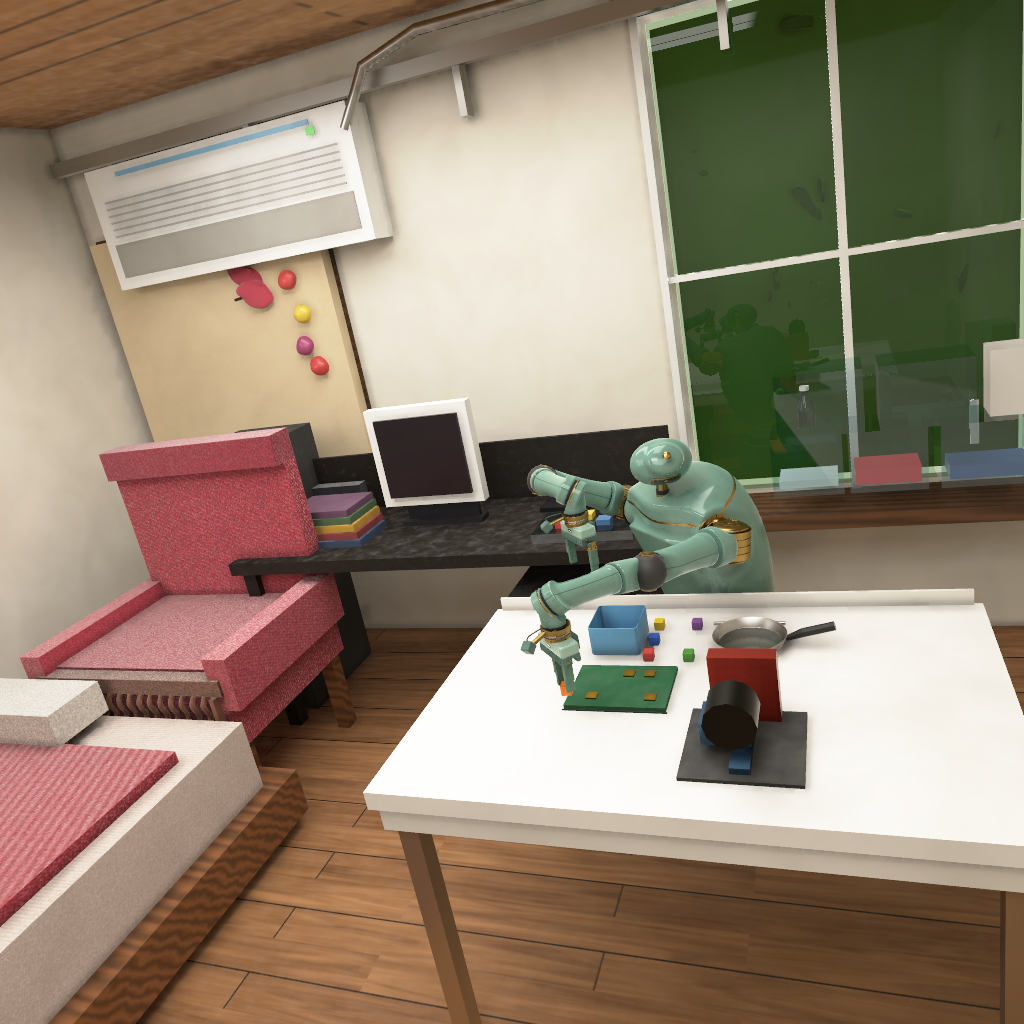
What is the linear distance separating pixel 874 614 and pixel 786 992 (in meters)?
0.949

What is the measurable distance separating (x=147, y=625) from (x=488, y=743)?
206.3 cm

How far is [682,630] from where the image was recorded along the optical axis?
2.202 m

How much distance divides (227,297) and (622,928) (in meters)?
3.152

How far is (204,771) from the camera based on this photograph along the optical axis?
8.605 feet

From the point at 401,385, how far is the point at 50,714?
1960mm

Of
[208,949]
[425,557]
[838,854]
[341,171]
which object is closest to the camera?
[838,854]

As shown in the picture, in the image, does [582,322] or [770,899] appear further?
[582,322]

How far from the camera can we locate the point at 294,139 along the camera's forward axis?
11.218 ft

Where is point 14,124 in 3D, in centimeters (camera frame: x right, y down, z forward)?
(-223.7, -174.2, 374.1)

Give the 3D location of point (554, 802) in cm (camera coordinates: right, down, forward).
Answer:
(8.4, 57.5, 164.8)

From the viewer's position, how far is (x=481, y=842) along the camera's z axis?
273.1 cm

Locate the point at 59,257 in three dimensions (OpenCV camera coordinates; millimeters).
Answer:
(-2172, -1221, 3993)

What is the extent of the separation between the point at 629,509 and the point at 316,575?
4.738 feet

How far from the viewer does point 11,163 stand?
378.5cm

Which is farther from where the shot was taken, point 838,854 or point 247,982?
point 247,982

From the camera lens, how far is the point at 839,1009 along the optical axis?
1.965 meters

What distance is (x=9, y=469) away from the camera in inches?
145.38

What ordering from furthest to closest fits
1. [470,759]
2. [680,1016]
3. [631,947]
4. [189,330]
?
[189,330] > [631,947] > [680,1016] > [470,759]

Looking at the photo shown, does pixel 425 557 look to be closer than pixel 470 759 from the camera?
No

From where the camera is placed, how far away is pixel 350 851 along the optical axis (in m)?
2.809

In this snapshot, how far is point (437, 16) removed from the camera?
10.168 feet

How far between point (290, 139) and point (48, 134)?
143.9 centimetres
